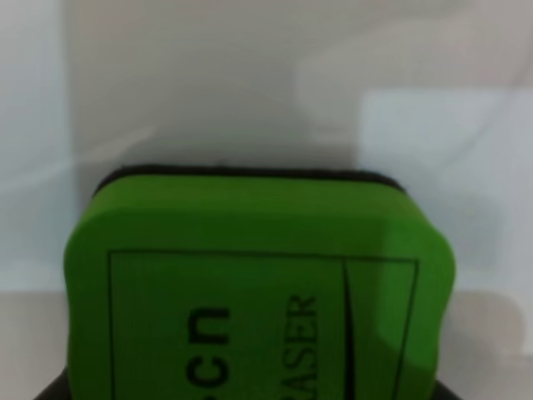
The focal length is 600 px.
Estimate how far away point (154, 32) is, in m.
0.09
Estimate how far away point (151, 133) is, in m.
0.10
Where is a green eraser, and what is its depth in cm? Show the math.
Location: (255, 316)
Edges: (70, 323), (440, 323)
Size in the image = 440 - 70 = 370 px
True size ≈ 5.4 cm
Depth = focal length * true size / size in the image = 600 * 5.4 / 370 = 8.8 cm
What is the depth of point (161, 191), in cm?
8.6
